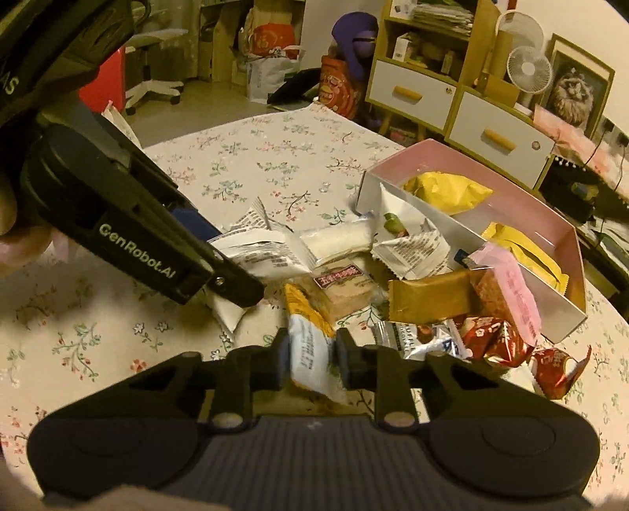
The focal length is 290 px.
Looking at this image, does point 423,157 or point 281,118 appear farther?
point 281,118

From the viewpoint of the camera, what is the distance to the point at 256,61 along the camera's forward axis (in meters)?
1.322

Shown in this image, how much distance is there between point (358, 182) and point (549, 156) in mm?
817

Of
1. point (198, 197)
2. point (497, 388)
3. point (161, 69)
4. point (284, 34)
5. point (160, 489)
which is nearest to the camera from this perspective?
point (160, 489)

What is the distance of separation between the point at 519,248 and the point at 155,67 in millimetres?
2288

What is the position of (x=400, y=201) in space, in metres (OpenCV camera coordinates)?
(0.069, -0.052, 0.218)

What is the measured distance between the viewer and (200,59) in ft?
6.019

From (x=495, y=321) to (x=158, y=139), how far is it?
1.442 m

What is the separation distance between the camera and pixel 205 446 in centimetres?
4.6

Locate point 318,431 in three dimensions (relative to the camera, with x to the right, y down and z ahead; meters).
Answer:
(0.001, 0.033, 0.053)

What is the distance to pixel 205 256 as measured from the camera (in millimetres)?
122

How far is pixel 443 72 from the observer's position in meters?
0.897

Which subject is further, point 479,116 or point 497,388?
point 479,116

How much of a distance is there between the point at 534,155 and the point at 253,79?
1.484 meters

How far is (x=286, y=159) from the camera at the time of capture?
361mm

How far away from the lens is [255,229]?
17.6 centimetres

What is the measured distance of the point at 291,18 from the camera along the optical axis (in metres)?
1.400

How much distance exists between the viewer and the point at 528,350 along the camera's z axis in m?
0.162

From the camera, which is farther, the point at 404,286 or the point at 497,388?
the point at 404,286

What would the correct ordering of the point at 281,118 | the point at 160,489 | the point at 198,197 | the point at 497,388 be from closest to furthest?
the point at 160,489, the point at 497,388, the point at 198,197, the point at 281,118

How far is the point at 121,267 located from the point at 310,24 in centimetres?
195.1

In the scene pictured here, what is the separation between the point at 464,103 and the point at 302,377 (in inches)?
42.13

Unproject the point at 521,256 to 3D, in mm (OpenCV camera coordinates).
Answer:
(193, -11, 221)
